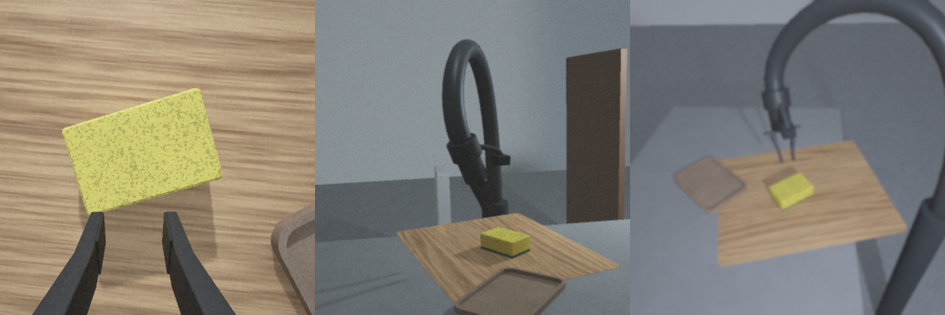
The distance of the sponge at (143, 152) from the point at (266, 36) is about 0.155 metres.
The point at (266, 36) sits 0.227 metres from the camera.
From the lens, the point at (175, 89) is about 0.220 metres away.
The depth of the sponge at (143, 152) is 0.176 metres.
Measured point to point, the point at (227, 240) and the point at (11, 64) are 0.258 metres apart.
